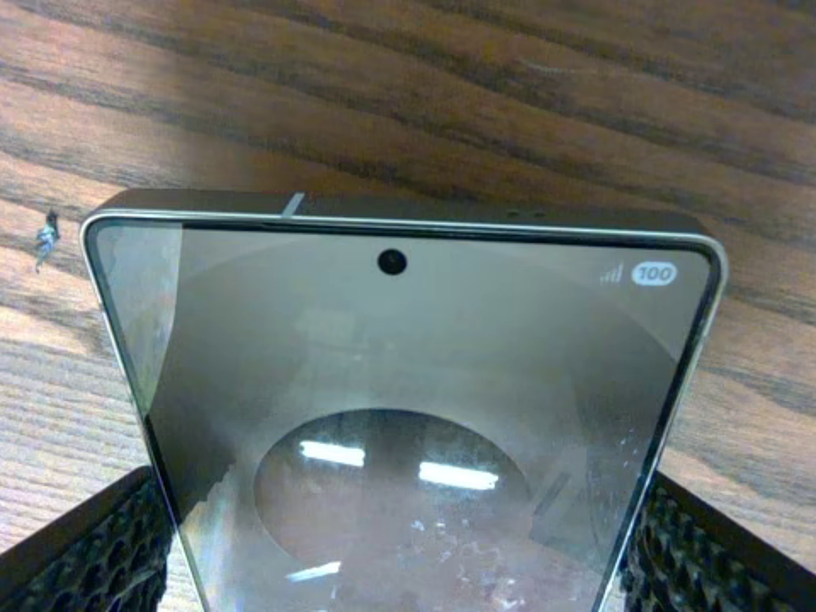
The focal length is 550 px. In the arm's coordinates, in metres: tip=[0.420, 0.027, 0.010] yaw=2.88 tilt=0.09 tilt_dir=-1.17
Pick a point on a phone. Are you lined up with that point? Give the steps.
Phone: pixel (410, 362)
Where the gripper would land: (396, 502)
Error right in the image ≈ 0.002 m
Error up in the image ≈ 0.028 m
Image right, in the arm's axes = (cos(yaw), sin(yaw)) = (cos(2.88), sin(2.88)) = (-0.966, 0.259)
Image up, in the arm's axes = (-sin(yaw), cos(yaw)) = (-0.259, -0.966)
Move = error right × image right + error up × image up = 0.002 × (-0.966, 0.259) + 0.028 × (-0.259, -0.966) = (-0.009, -0.027) m
Goal = tip + move = (0.420, 0.027) + (-0.009, -0.027) = (0.411, 0.000) m
Distance to move = √((-0.009)² + (-0.027)²) = 0.028 m
Lined up (within 0.02 m)? 0.028 ≥ 0.02, so no
